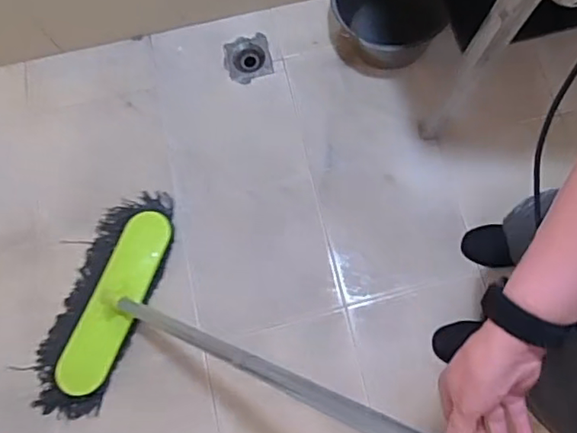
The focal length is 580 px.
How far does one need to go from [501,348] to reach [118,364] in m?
0.977

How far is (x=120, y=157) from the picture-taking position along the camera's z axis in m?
1.342

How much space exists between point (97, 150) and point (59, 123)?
11.1 centimetres

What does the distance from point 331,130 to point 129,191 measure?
47.1 centimetres

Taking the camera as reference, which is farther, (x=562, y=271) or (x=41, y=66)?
(x=41, y=66)

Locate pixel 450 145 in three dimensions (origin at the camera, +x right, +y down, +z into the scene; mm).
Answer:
(370, -161, 1272)

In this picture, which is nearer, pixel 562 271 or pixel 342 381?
pixel 562 271

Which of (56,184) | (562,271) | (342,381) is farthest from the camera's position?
(56,184)

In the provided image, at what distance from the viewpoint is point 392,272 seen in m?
1.257

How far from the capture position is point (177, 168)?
4.346 ft

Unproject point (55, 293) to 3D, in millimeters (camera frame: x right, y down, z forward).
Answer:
(-491, 157, 1318)

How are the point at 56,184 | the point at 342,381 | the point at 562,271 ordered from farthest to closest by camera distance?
the point at 56,184 > the point at 342,381 > the point at 562,271

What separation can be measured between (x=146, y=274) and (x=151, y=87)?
1.445 feet

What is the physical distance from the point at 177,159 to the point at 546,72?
832 mm

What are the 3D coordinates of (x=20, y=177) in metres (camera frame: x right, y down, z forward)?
(-0.589, -0.093, 1.354)

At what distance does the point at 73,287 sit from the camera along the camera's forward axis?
131.1 cm

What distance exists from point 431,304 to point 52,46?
1043mm

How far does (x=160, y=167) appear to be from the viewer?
1329 mm

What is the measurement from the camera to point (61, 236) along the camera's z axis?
133.4cm

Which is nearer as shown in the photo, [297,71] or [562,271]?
[562,271]

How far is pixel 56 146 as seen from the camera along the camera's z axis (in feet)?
4.461

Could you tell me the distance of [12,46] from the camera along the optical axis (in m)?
1.346

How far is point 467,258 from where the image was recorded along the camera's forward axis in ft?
4.067
